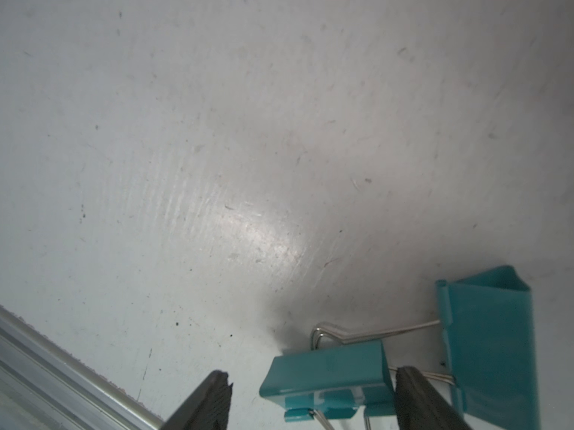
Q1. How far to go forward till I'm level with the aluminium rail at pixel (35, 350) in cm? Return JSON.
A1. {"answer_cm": 5.0}

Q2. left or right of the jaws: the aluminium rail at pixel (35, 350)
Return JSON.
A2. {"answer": "left"}

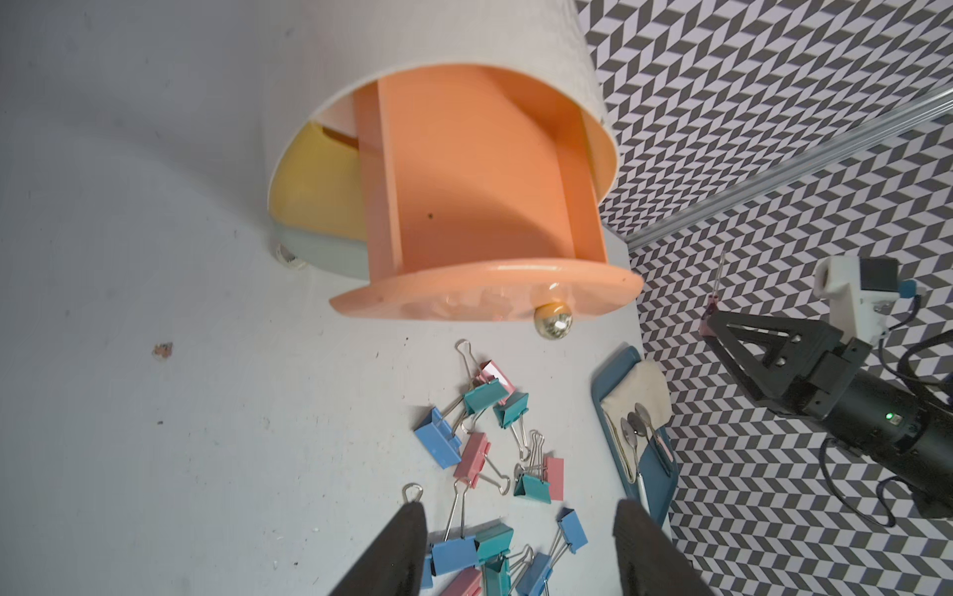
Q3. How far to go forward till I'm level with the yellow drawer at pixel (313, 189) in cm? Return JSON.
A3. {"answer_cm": 13.6}

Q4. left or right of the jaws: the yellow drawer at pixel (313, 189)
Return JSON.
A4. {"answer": "left"}

